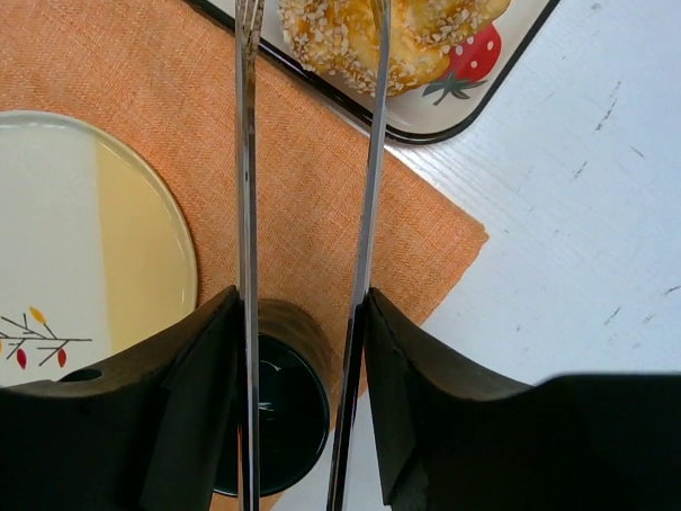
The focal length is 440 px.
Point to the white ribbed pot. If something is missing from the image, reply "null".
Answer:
null
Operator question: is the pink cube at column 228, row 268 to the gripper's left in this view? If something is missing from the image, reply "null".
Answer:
null
